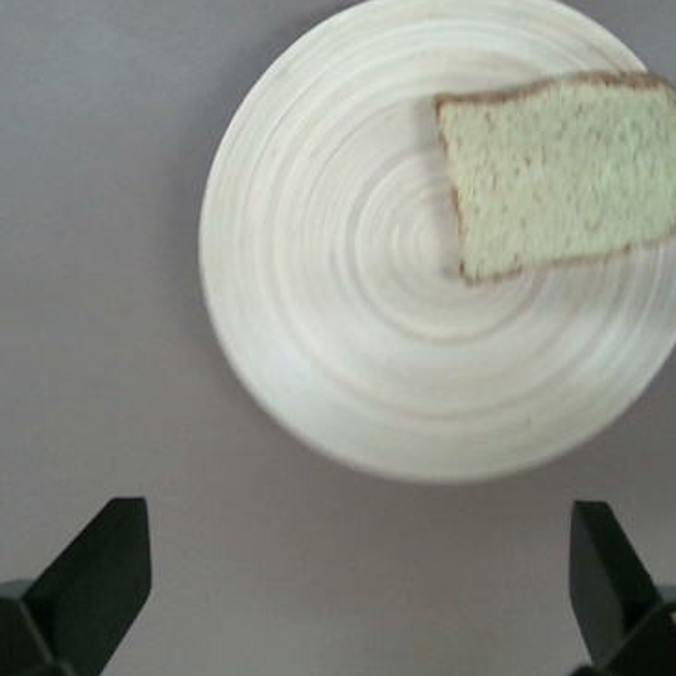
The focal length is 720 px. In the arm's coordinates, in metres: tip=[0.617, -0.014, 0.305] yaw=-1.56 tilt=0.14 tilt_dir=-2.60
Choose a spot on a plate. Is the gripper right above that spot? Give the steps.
Plate: at (346, 303)
Going straight down, the gripper lands at: (354, 272)
Error right in the picture ≈ -0.006 m
Error up in the picture ≈ -0.020 m
Picture right, in the arm's axes = (cos(yaw), sin(yaw)) = (cos(-1.56), sin(-1.56)) = (0.011, -1.000)
Picture up, in the arm's axes = (-sin(yaw), cos(yaw)) = (1.000, 0.011)
Move = error right * picture right + error up * picture up = -0.006 * (0.011, -1.000) + (-0.020) * (1.000, 0.011) = (-0.020, 0.006) m
New position = tip + move = (0.617, -0.014) + (-0.020, 0.006) = (0.597, -0.008) m
Length of the move = sqrt((-0.020)^2 + 0.006^2) = 0.021 m
Lined up (within 0.02 m)? 0.021 >= 0.02, so no
